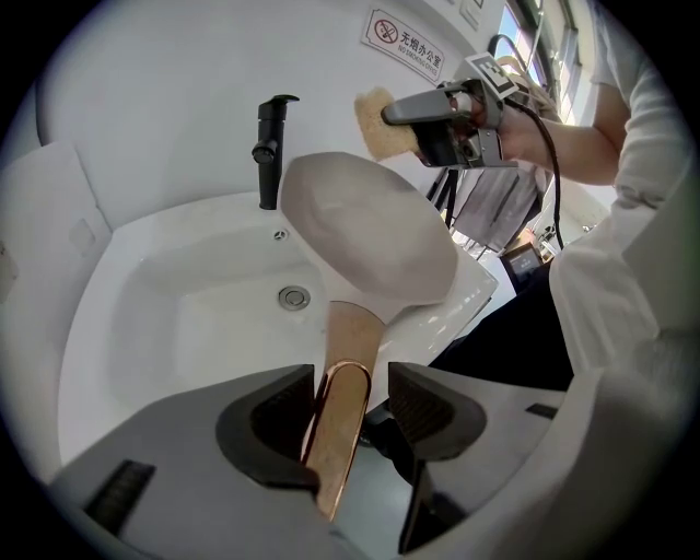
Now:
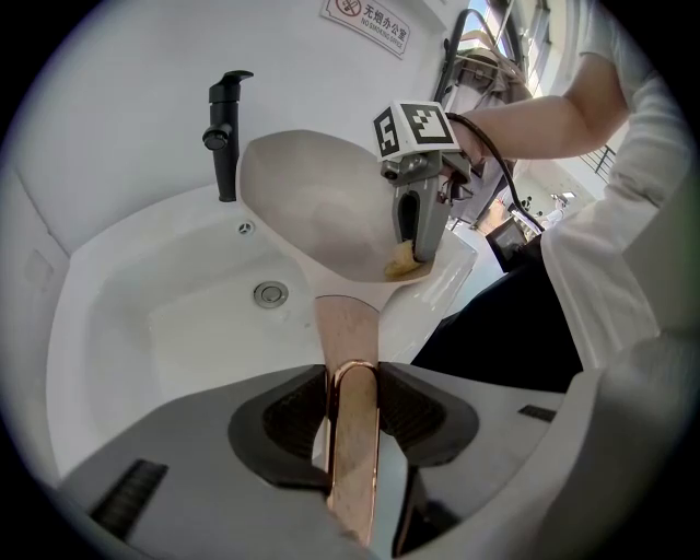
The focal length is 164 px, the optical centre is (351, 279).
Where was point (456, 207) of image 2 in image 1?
[485, 233]
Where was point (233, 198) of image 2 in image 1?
[273, 207]
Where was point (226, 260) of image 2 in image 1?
[259, 261]
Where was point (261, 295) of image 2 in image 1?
[285, 298]
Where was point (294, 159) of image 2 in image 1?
[331, 178]
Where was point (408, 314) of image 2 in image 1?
[419, 333]
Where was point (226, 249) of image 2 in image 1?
[260, 252]
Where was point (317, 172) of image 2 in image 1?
[351, 192]
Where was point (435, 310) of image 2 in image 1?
[447, 330]
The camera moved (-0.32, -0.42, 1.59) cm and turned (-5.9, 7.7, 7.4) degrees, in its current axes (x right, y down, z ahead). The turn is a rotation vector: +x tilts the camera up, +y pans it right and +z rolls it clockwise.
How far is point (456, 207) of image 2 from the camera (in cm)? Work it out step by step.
Same point in image 1: (485, 233)
Lens distortion: too large to triangulate
Depth ≈ 67.8 cm
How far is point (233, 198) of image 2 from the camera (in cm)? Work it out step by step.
Same point in image 1: (273, 207)
Lens distortion: too large to triangulate
Depth ≈ 22.4 cm
